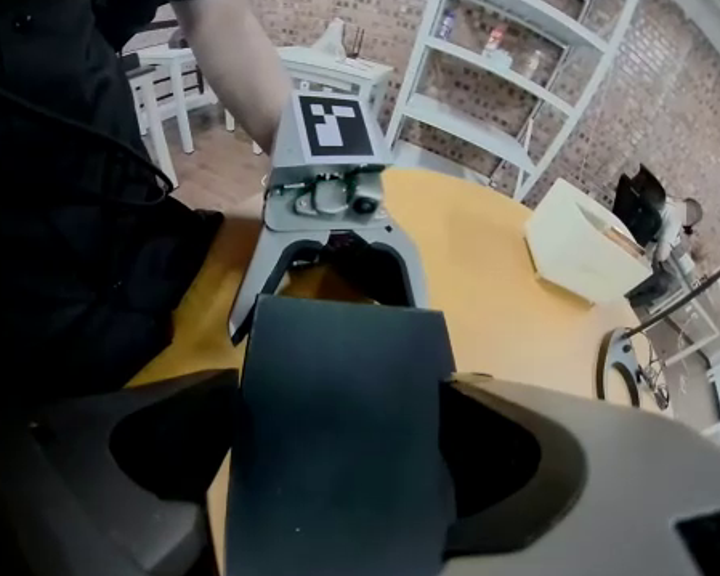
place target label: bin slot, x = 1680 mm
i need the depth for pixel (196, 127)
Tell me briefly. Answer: It's 1.912 m away.
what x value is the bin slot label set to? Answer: 1680 mm
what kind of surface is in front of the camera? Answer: It's a light yellow-orange tabletop with a curved edge.
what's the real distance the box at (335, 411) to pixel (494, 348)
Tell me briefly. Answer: 0.230 m
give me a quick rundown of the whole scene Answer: Two grippers are at a dark, flat-faced box-like object above a yellow-orange table, and the far gripper has a black and white marker on top. A person in dark clothes stands on the left, and a cream-colored bin sits on the table to the right. Behind are white shelves, white furniture and a brick-patterned wall, with another person off to the right.
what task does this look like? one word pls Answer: Handover
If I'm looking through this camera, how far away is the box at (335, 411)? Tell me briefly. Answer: Close to 0.123 m.
